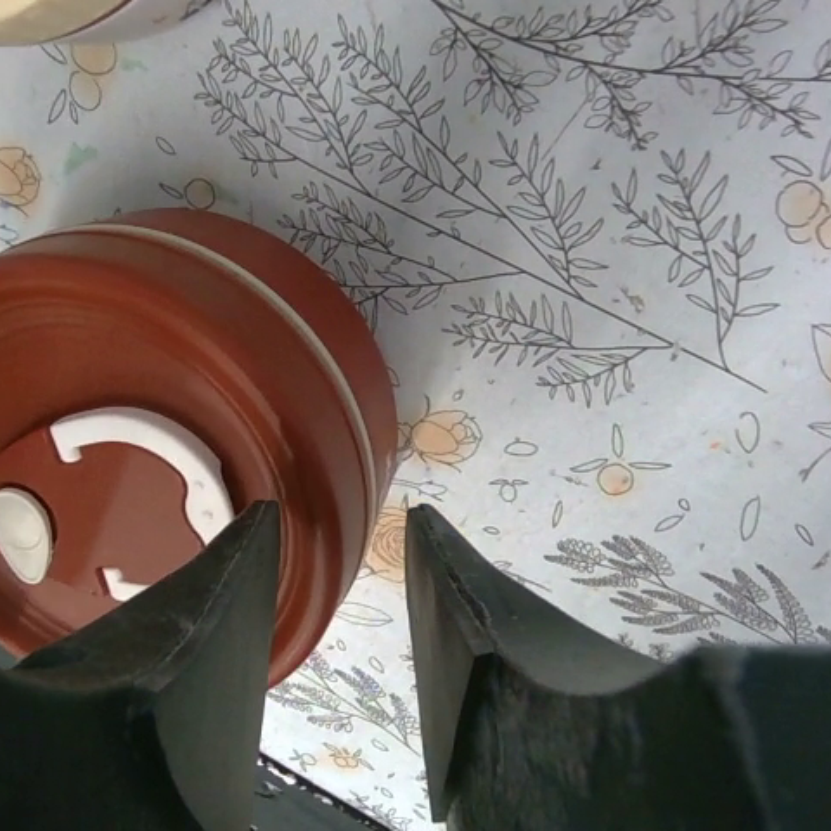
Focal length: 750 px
How far is the red-lidded bowl seen at (135, 376) from the end effector fingertips? Roughly is fine. Write numbers in words.
Answer:
Two inches
